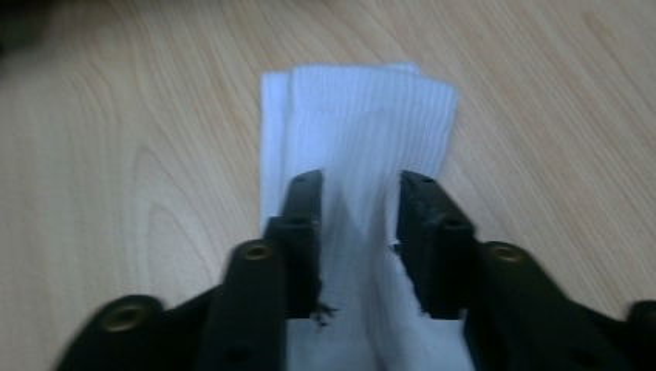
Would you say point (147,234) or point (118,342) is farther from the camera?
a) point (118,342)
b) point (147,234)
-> b
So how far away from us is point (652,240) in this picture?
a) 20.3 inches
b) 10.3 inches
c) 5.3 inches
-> c
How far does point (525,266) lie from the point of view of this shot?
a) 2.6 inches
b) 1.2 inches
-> a
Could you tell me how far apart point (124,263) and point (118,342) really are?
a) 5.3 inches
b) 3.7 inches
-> b
